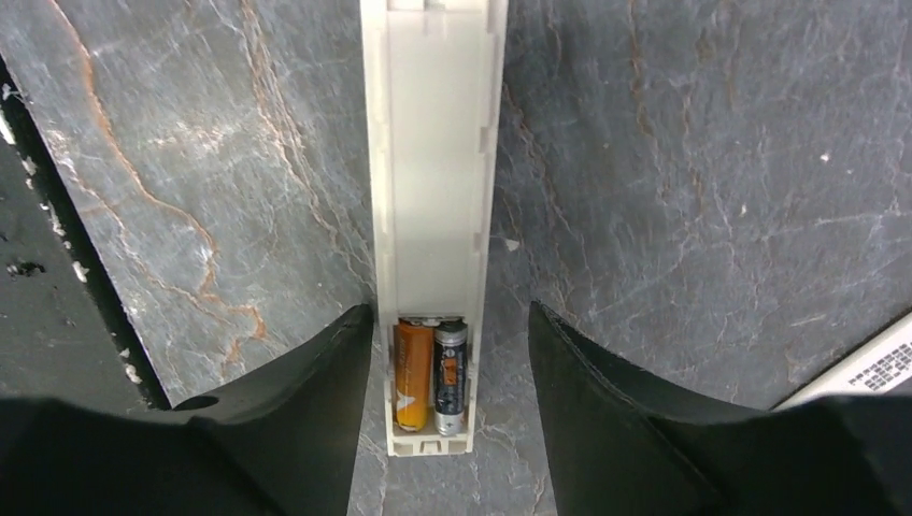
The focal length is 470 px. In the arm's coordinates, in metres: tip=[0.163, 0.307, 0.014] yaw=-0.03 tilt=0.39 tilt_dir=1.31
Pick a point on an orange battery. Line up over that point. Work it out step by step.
Orange battery: at (413, 335)
Spot straight below the gripper: (449, 312)
Error right in the image: about -0.011 m
Error up in the image: about 0.005 m, ignoring height (the point only appears below the landing spot because of the viewpoint)
Image right, in the arm's axes = (cos(yaw), sin(yaw)) = (cos(-0.03), sin(-0.03)) = (1.000, -0.030)
Image up, in the arm's axes = (-sin(yaw), cos(yaw)) = (0.030, 1.000)
Move = error right * image right + error up * image up = -0.011 * (1.000, -0.030) + 0.005 * (0.030, 1.000) = (-0.011, 0.005) m
New position = tip + move = (0.163, 0.307) + (-0.011, 0.005) = (0.152, 0.312) m
Distance to move = sqrt((-0.011)^2 + 0.005^2) = 0.012 m
Lined up already (within 0.02 m)? 0.012 < 0.02, so yes
